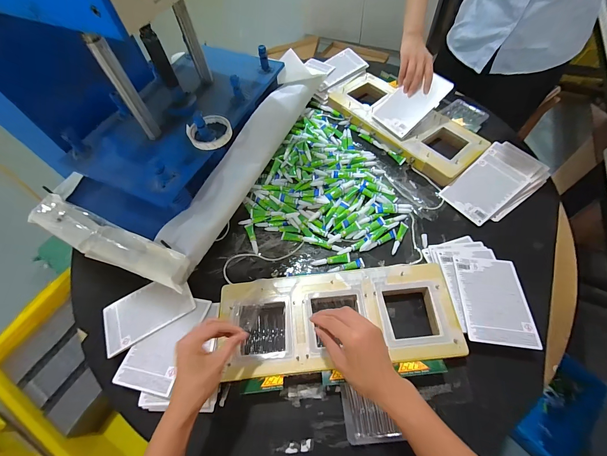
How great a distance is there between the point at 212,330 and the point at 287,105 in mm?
565

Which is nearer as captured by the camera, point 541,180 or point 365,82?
point 541,180

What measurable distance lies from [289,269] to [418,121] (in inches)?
19.38

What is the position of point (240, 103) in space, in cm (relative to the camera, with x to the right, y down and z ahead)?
(-14.7, -28.9, 65.3)

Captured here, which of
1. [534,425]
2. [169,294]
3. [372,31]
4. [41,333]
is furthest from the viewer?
[372,31]

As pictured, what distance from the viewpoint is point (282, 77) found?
75.2 cm

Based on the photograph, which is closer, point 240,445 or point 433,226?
point 240,445

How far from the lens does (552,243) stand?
601 mm

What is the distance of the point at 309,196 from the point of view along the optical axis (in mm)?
653

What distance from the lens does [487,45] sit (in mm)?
758

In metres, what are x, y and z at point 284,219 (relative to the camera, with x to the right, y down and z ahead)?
(-0.044, -0.018, 0.640)

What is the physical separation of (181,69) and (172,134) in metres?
0.232

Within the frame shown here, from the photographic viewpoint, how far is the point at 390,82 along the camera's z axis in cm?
83.2

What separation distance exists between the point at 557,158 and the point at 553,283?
1610mm

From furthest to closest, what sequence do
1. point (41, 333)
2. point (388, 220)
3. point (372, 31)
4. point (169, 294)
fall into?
point (372, 31), point (41, 333), point (388, 220), point (169, 294)

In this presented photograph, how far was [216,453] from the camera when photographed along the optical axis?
17.51 inches

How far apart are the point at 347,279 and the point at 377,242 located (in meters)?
0.122

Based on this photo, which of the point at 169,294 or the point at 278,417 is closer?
the point at 278,417

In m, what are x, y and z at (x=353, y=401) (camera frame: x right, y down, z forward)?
(0.082, 0.288, 0.464)

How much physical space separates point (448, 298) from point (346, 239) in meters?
0.225

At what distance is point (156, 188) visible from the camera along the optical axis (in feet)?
1.764

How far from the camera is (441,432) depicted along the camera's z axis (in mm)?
314

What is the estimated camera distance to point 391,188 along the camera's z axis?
2.274 ft
